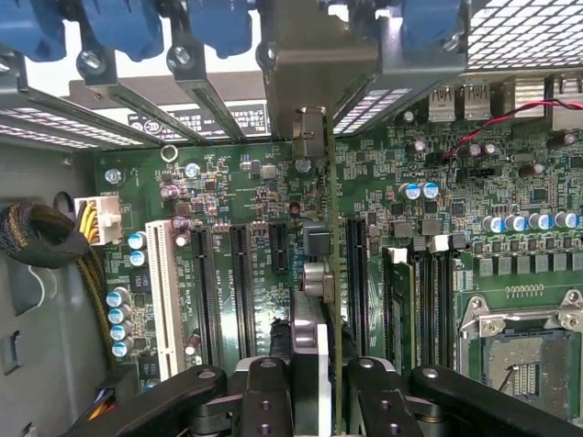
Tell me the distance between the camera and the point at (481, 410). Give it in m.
~0.083 m

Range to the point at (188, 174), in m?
~0.190 m

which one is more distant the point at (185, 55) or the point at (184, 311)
the point at (184, 311)

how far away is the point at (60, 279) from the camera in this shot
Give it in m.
~0.167 m

